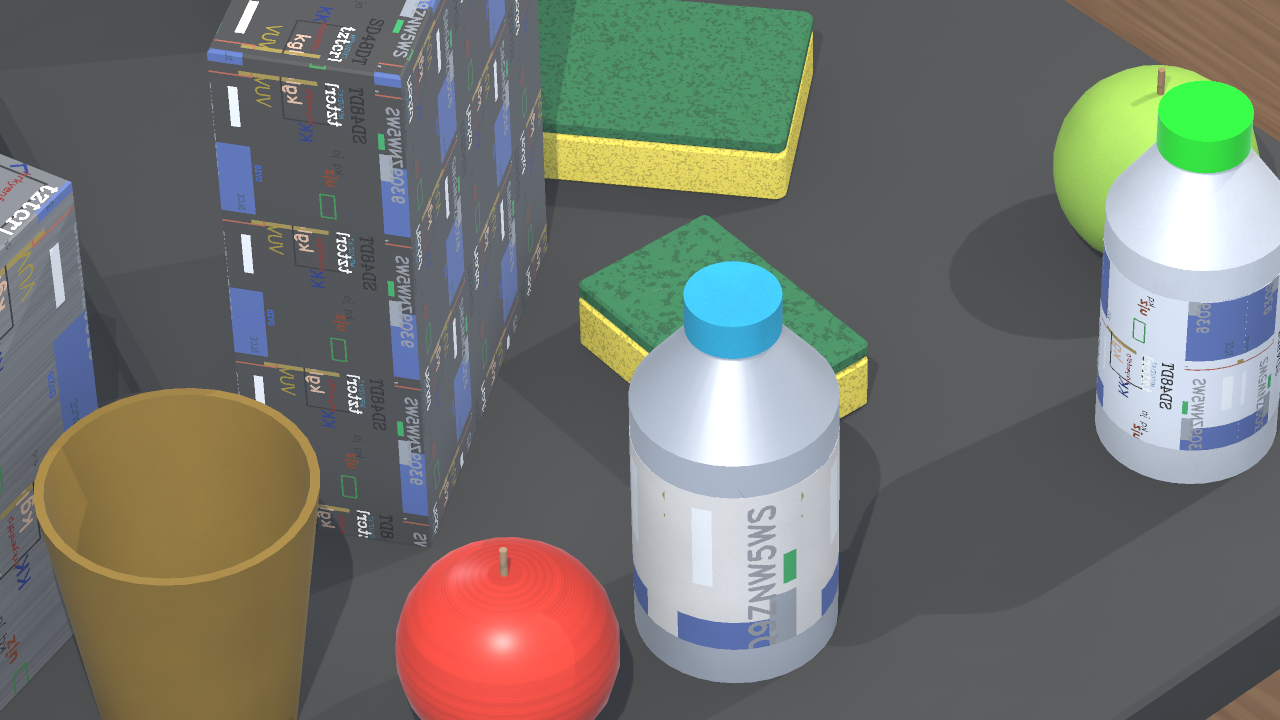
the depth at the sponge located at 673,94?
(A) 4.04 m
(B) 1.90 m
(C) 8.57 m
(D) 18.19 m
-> (B) 1.90 m
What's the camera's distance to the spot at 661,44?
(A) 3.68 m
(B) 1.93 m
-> (B) 1.93 m
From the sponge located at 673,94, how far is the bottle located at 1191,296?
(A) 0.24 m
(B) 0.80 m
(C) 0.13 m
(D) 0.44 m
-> (A) 0.24 m
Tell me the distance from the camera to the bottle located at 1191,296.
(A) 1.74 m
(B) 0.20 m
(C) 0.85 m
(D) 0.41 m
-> (A) 1.74 m
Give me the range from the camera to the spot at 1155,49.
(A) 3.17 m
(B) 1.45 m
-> (A) 3.17 m
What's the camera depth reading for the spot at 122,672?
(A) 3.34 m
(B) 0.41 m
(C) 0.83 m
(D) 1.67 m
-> (D) 1.67 m
